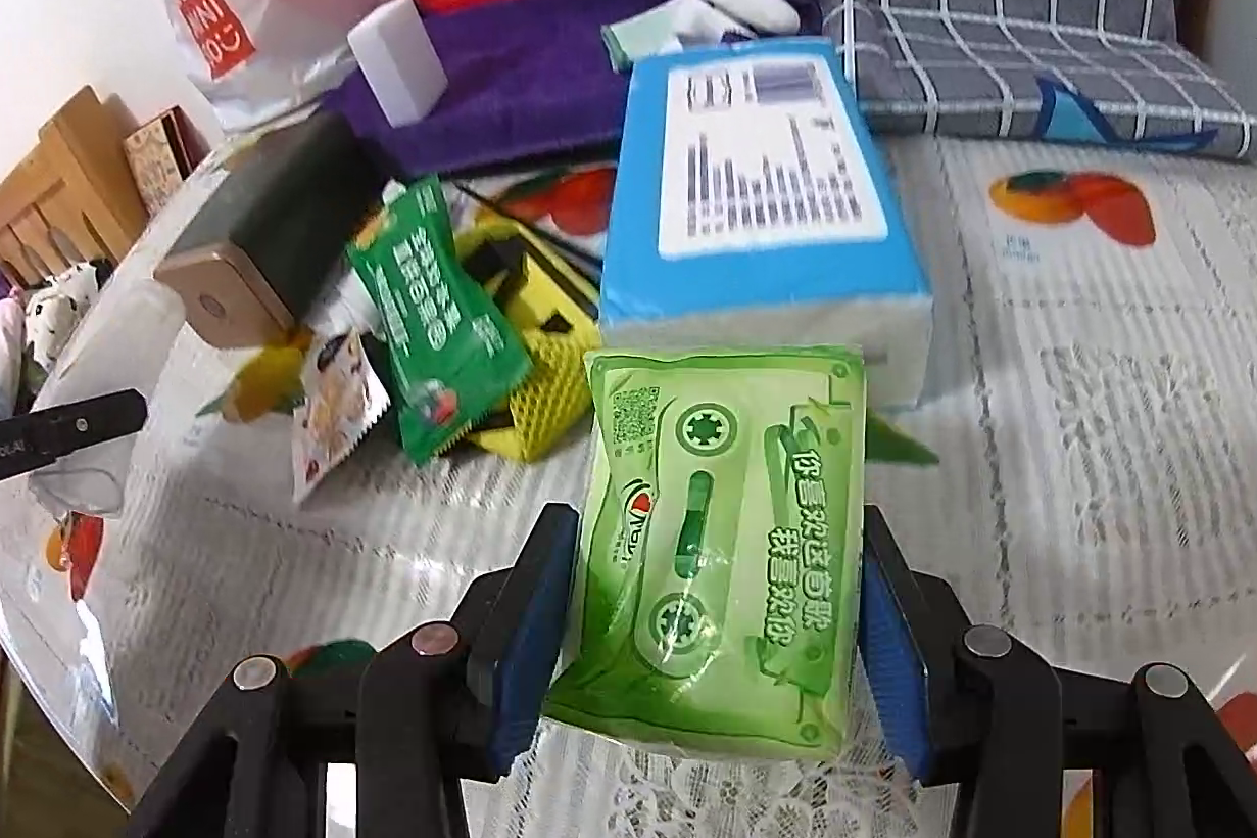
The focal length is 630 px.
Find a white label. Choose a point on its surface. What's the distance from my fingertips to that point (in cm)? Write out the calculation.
Where the fingertips would meet: pixel (717, 533), depth ≈ 12.9 cm
White label: pixel (763, 159), depth ≈ 19.1 cm
Forward = object depth − fingertip depth = 19.1 − 12.9 = 6.2 cm
Right of the fingertips ≈ 1.5 cm
Down from the fingertips ≈ -9.9 cm
Distance = √(forward² + right² + down²) = √(6.2² + 1.5² + (-9.9)²) = 11.8 cm
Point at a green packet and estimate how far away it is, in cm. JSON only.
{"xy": [712, 611], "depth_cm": 9.5}
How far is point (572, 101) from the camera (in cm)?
28.4
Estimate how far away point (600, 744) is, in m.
0.143
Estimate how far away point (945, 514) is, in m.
0.171
